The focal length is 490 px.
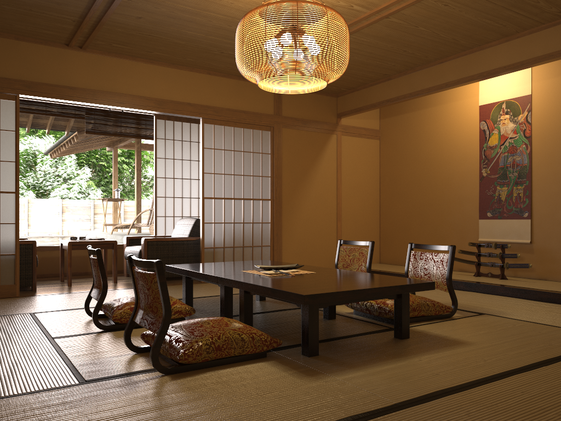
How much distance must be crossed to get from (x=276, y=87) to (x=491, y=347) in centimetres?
234

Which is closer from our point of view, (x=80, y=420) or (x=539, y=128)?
(x=80, y=420)

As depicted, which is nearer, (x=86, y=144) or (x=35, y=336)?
(x=35, y=336)

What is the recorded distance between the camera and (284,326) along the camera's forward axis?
3344mm

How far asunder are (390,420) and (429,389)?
1.32 feet

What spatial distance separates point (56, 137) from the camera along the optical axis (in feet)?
61.5

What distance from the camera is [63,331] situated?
10.5 feet

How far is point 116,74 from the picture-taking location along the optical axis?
5.15m

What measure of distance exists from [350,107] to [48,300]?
4.36m

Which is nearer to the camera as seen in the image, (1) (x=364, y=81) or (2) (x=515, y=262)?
(2) (x=515, y=262)

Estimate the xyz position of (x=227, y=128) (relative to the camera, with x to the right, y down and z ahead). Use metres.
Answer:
(-1.05, -1.81, 9.57)

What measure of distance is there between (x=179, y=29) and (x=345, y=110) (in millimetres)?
2833

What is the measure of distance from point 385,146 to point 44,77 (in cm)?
457

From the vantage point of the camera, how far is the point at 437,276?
3776mm

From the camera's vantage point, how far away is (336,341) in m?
2.93

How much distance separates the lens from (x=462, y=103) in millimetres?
6066

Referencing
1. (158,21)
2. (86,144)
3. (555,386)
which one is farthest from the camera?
(86,144)

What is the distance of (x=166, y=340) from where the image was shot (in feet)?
8.17

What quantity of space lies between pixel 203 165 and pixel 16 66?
6.93ft

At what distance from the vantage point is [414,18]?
13.9 feet

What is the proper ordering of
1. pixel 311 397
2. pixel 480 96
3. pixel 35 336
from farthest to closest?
pixel 480 96 > pixel 35 336 > pixel 311 397

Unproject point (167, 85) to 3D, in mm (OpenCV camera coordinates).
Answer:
(-1272, -1517, 5461)

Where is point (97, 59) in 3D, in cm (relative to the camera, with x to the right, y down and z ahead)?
(-190, -167, 505)
